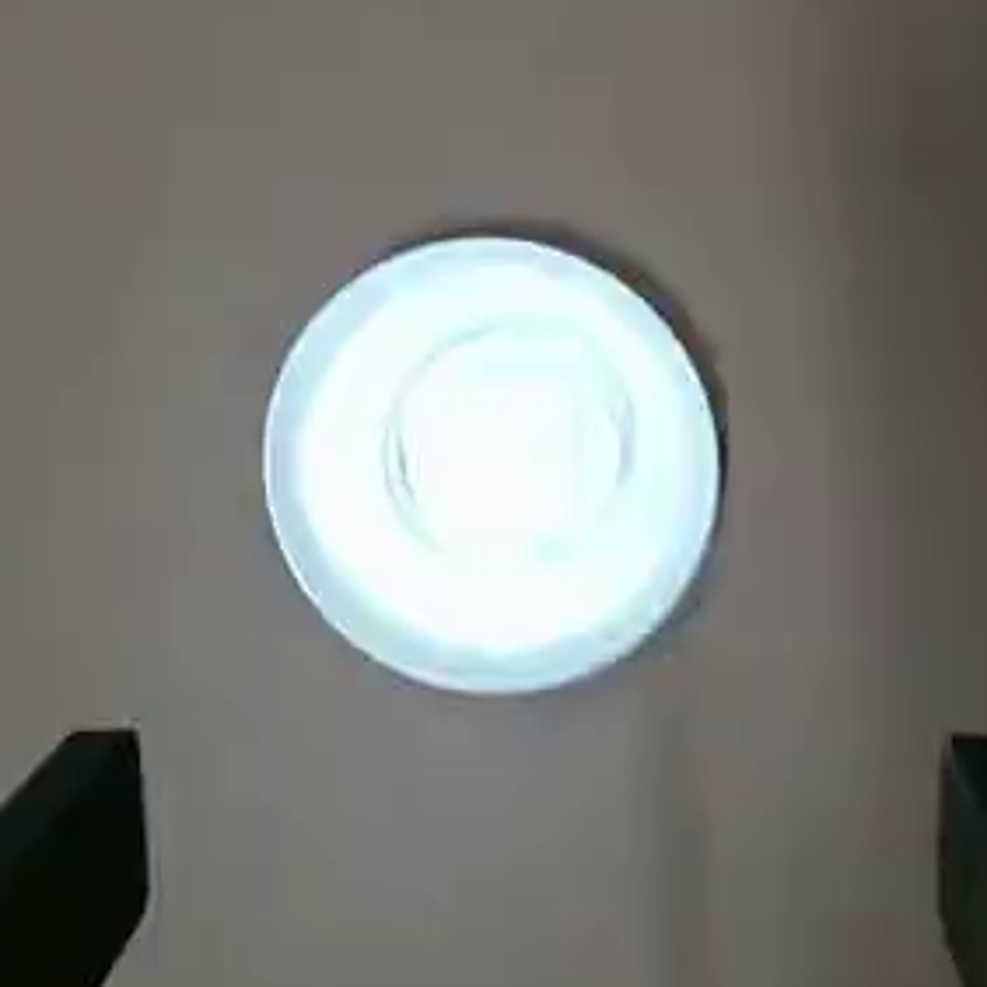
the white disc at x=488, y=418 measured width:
18.8 centimetres
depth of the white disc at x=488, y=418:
56.5 centimetres
